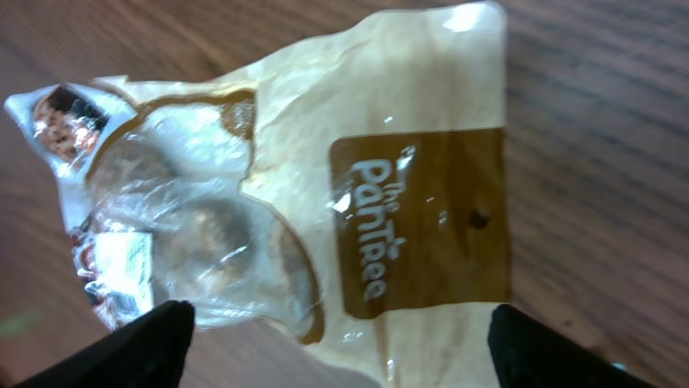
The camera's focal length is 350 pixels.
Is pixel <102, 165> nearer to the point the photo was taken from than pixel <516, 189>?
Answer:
No
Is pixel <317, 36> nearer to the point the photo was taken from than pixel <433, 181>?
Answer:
No
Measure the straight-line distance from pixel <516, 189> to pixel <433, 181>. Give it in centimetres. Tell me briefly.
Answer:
Measured in 3D, the distance from pixel <516, 189> to pixel <433, 181> is 3.3 centimeters.
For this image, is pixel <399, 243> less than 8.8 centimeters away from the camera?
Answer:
No
